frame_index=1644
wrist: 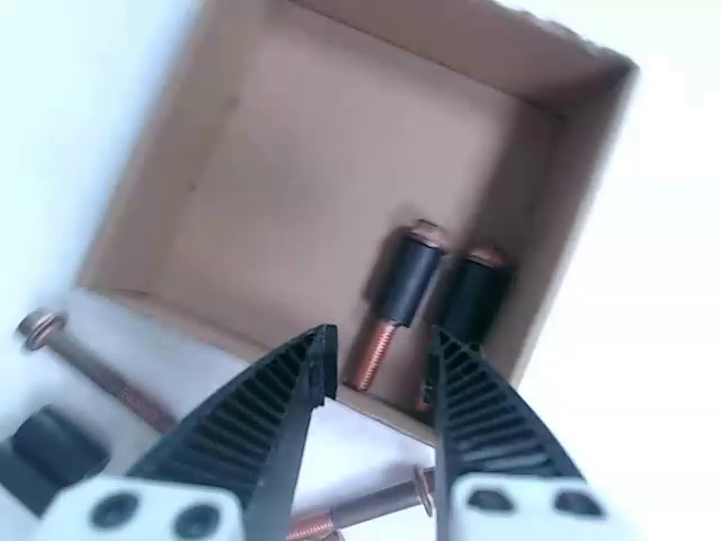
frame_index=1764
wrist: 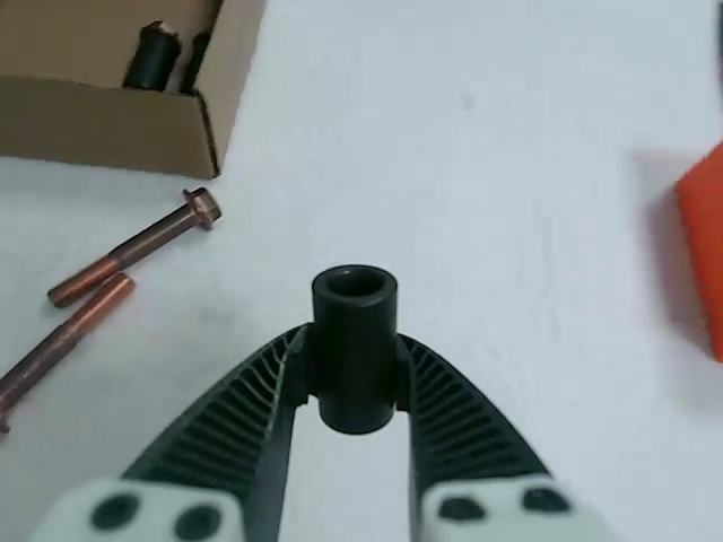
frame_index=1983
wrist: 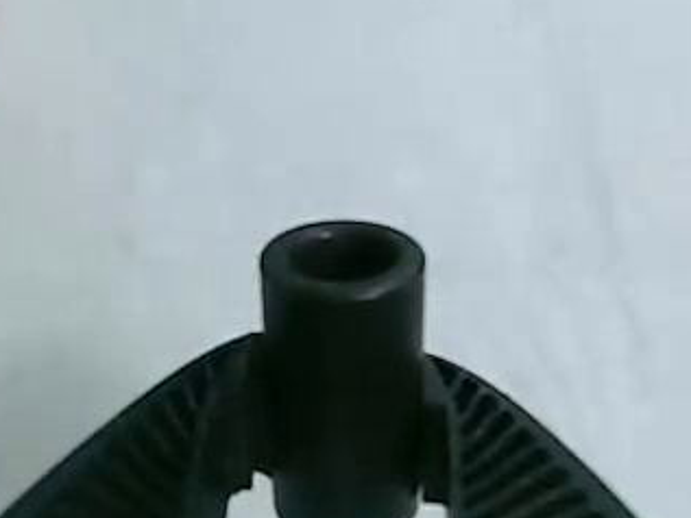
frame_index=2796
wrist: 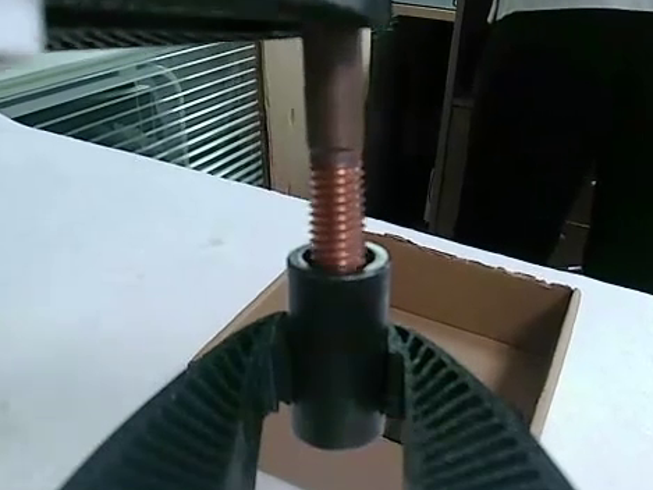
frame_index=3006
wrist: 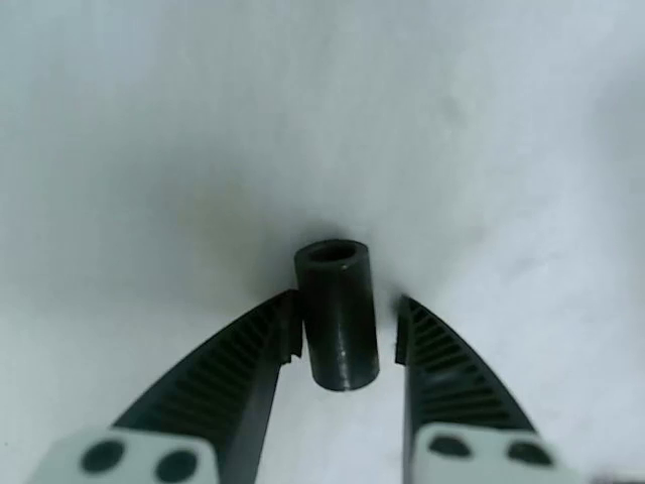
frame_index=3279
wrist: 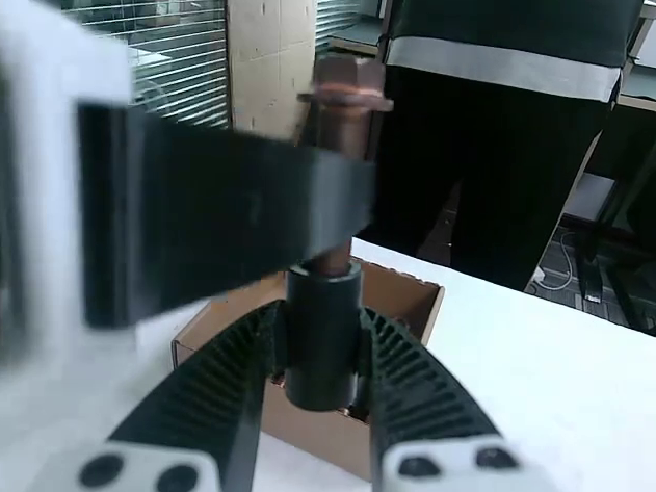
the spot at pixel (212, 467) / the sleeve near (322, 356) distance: 0.054 metres
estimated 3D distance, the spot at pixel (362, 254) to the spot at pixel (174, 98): 0.703 metres
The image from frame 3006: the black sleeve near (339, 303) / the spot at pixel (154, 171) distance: 0.064 metres
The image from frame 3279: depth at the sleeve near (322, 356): 0.126 metres
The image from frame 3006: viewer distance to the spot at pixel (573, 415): 0.163 metres
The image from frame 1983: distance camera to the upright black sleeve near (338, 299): 0.119 metres
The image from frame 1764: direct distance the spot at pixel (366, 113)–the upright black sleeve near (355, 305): 0.182 metres
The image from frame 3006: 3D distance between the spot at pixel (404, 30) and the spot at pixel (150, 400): 0.105 metres
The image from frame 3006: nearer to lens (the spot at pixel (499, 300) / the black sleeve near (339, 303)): The black sleeve near (339, 303)
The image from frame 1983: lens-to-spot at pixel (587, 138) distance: 0.257 metres
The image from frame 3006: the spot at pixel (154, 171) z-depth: 0.130 metres
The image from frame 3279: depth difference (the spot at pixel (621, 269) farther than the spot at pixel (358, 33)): 0.221 metres
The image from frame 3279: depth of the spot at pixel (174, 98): 1.000 metres
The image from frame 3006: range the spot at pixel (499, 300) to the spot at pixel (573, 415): 0.057 metres
